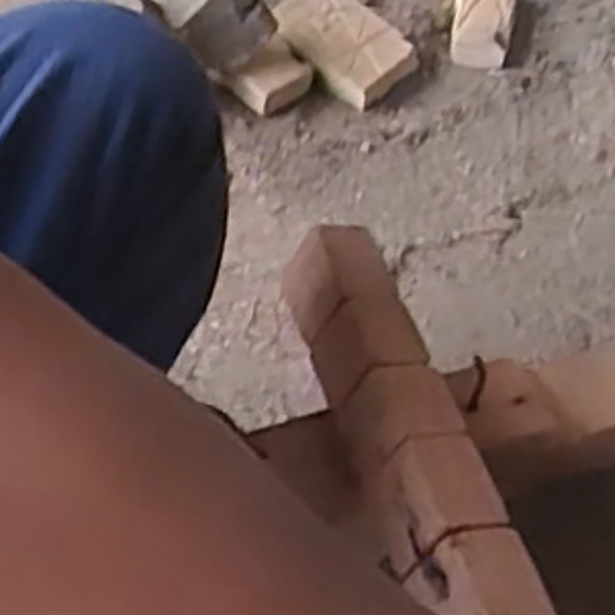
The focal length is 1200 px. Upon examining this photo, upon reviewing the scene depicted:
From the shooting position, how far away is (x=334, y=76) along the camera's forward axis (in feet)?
2.449

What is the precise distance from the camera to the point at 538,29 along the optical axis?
2.587 ft

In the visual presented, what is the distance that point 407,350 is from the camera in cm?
49.2

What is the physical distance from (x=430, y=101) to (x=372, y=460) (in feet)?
1.174

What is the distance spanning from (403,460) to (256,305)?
0.236 meters

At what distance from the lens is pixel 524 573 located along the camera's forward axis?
17.26 inches

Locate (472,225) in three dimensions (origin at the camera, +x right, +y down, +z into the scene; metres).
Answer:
(0.096, -0.048, 0.705)

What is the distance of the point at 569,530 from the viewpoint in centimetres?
60.3

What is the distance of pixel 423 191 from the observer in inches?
28.41

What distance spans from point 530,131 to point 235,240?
0.198 m

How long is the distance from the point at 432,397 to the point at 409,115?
322 millimetres

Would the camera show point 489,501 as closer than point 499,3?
Yes

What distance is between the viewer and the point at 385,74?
75.4cm

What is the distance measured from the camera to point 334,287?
1.685 ft

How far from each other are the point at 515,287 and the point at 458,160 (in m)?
0.095

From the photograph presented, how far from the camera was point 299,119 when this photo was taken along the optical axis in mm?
752

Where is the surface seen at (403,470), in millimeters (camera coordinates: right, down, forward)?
(35, 60, 455)

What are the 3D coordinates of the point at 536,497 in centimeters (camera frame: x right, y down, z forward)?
(11.1, 9.3, 60.7)

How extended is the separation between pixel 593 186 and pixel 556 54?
10.5 centimetres
